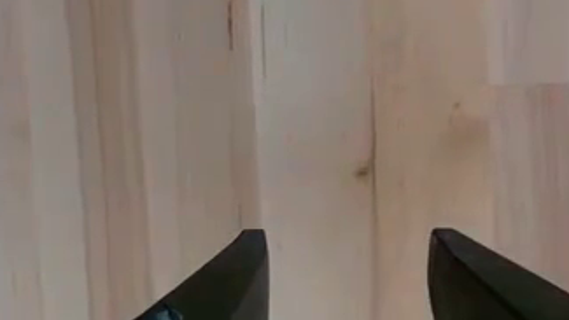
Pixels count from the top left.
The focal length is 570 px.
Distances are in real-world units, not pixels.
- How much distance lies between point (561, 20) and point (86, 282), point to point?
- 21.0 centimeters
- How much is the distance from point (356, 270) to point (522, 56)?
- 10.4 centimeters
- Where along the depth axis is point (86, 282), counting from the camera?
- 22.7 centimeters
- Depth of point (561, 20) from the viewer?
- 21.3 centimeters
